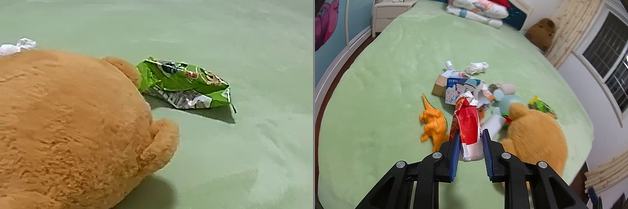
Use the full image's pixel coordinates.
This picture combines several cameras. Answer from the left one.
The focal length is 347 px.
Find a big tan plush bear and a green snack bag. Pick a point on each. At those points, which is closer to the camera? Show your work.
Big tan plush bear: pixel (32, 147), depth: about 20.2 cm
Green snack bag: pixel (187, 85), depth: about 39.1 cm
Comparison: 20.2 < 39.1
Closer to the camera: big tan plush bear
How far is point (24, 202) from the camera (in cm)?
18.2
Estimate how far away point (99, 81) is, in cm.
24.8
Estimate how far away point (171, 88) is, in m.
0.40
